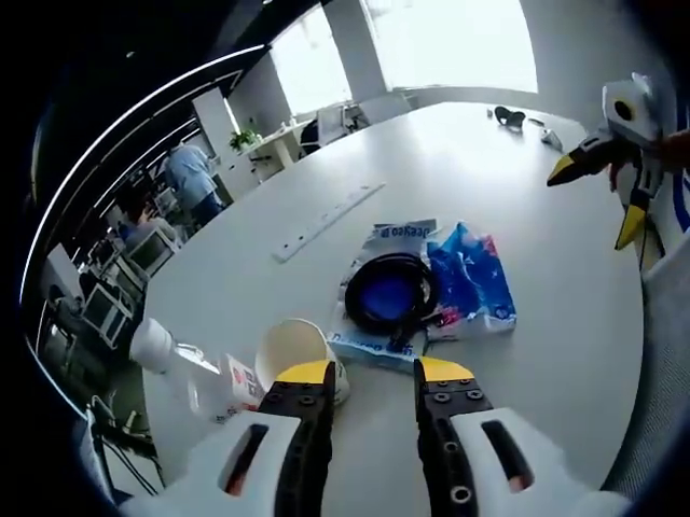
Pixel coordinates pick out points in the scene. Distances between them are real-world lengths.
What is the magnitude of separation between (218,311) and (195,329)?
6.6cm

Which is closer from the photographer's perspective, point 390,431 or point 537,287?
point 390,431

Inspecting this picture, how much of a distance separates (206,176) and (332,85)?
2193mm

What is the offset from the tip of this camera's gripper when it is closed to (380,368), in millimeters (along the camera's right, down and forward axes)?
(16, 57, 94)

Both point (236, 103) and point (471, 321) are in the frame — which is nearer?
point (471, 321)

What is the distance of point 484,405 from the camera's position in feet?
0.208

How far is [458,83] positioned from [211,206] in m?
2.915

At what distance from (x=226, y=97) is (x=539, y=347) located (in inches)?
274.90

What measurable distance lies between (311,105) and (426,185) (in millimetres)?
3773

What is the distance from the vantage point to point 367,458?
153mm

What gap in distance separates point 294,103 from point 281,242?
4.160m

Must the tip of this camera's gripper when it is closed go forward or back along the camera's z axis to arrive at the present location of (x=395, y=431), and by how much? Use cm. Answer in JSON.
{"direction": "forward", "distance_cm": 4.4}

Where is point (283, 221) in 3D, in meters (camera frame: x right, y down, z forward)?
(-0.202, -0.103, 0.514)

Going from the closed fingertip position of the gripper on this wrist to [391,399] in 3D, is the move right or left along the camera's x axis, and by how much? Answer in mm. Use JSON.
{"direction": "right", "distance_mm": 26}

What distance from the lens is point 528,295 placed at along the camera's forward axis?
22.3 centimetres

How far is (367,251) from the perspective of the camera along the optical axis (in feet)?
1.110

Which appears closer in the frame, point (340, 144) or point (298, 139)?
point (340, 144)

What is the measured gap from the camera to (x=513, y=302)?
22.5 cm

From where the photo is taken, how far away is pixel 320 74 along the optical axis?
2519mm

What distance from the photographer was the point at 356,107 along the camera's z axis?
7.915 ft

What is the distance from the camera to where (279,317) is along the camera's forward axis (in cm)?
30.4

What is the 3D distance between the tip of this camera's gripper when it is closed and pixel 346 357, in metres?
0.126

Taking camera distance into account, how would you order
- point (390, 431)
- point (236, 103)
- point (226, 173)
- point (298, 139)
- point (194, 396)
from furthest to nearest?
point (236, 103)
point (298, 139)
point (226, 173)
point (390, 431)
point (194, 396)

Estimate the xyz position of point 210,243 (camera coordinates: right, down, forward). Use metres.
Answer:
(-0.475, -0.062, 0.573)

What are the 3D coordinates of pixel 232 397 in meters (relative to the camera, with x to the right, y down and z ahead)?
(-0.093, 0.092, 0.117)

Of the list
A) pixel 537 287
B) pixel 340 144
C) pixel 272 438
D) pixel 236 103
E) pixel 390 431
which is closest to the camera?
pixel 272 438

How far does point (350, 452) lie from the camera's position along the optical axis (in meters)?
0.159
